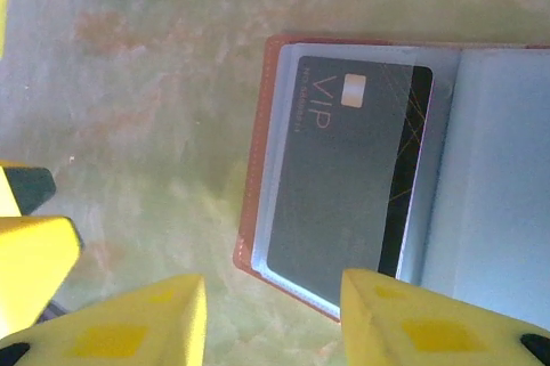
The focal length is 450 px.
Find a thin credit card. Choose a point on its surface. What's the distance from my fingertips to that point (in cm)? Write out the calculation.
Where the fingertips would meet: at (274, 293), depth ≈ 9.3 cm
Thin credit card: at (357, 112), depth ≈ 15.2 cm
Forward = object depth - fingertip depth = 15.2 - 9.3 = 5.9 cm
Right of the fingertips ≈ 3.0 cm
Down from the fingertips ≈ -3.9 cm
Total distance = √(forward² + right² + down²) = √(5.9² + 3.0² + (-3.9)²) = 7.7 cm
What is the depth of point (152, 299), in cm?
7.8
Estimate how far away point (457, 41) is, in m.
0.142
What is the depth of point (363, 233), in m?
0.148
